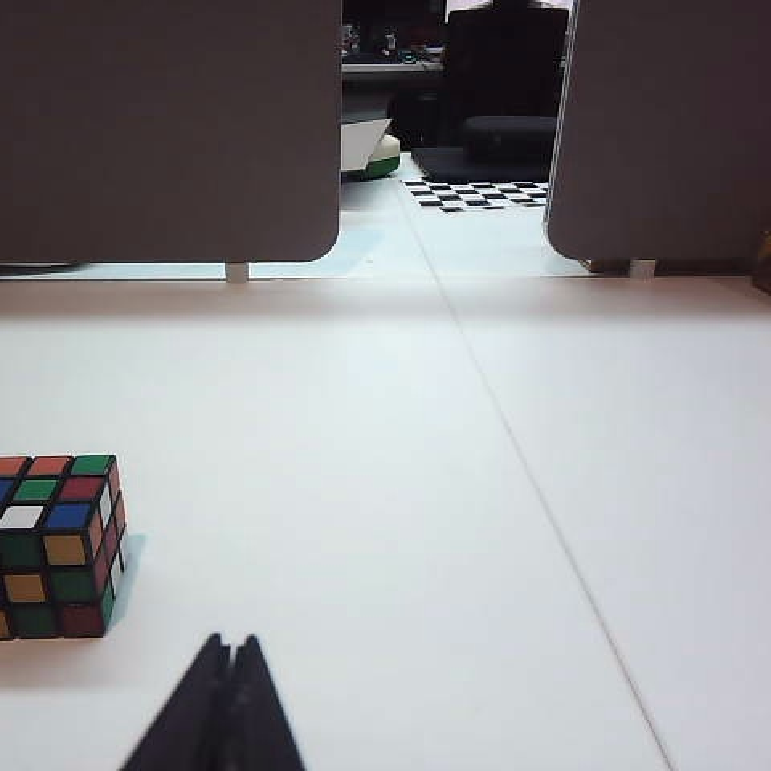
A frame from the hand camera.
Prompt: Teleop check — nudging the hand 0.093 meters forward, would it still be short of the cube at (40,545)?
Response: yes

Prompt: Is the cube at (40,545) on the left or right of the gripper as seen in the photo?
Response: left

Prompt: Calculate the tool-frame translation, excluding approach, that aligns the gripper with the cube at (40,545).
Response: left: 0.099 meters, down: 0.125 meters

